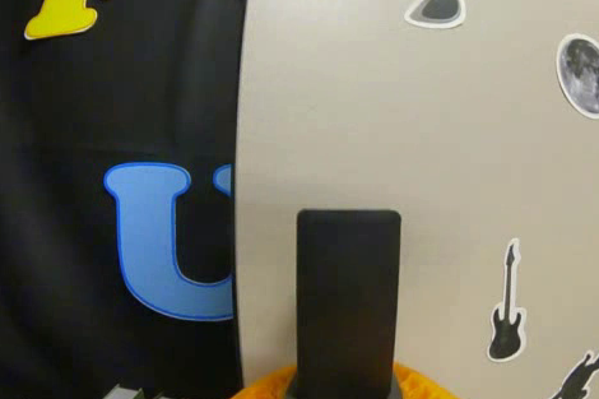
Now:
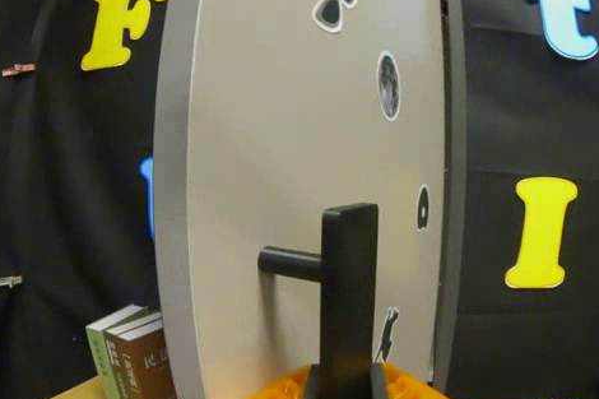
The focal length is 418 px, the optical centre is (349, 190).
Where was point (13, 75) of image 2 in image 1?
out of view
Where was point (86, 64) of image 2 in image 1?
[31, 31]
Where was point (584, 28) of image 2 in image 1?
out of view
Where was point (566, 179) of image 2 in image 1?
out of view
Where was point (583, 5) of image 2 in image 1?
out of view
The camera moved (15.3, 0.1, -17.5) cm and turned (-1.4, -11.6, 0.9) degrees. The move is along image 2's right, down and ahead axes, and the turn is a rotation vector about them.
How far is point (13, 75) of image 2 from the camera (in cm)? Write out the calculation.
Match in image 1: out of view, so can't triangulate
Depth by eye ≈ 84.6 cm
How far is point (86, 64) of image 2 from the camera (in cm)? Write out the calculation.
Match in image 1: (31, 31)
Lens distortion: too large to triangulate
Depth by eye ≈ 91.4 cm
